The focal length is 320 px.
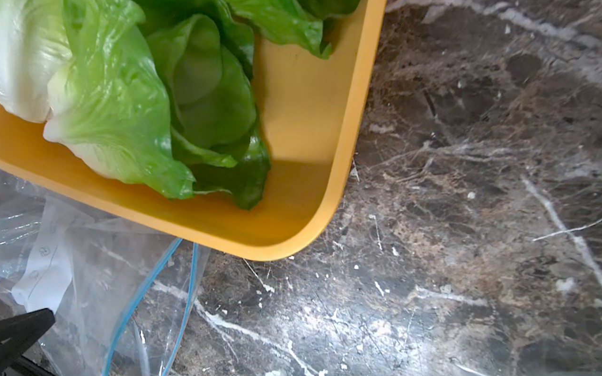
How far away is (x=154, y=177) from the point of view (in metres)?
0.186

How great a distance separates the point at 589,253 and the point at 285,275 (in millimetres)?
189

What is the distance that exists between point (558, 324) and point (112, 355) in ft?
1.327

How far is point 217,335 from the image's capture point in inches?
11.02

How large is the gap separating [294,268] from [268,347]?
7.2 centimetres

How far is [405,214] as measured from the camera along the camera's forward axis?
217 mm

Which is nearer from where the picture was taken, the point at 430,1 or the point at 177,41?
the point at 177,41

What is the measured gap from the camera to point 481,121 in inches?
7.86

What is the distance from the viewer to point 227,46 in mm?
212

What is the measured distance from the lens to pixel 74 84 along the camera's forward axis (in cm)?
19.2

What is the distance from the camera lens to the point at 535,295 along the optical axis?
19.2cm

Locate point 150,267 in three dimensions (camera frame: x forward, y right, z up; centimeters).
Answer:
(30.6, -15.2, -7.6)

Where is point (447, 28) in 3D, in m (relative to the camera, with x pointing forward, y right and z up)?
(0.205, 0.087, 0.088)

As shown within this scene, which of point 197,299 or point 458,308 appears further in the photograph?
point 197,299

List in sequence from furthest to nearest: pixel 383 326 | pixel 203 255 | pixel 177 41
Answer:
pixel 203 255 > pixel 383 326 > pixel 177 41

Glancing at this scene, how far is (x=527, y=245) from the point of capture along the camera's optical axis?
0.193 meters

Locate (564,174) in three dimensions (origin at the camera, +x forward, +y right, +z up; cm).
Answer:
(18.6, 14.6, 0.6)

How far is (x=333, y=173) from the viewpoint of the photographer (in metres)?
0.158

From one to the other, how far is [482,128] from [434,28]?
0.064 meters

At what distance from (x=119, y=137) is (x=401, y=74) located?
177 millimetres

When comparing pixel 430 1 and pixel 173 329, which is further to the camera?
pixel 173 329

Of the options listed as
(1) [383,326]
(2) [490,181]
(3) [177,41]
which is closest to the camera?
(3) [177,41]

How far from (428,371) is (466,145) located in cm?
14.3
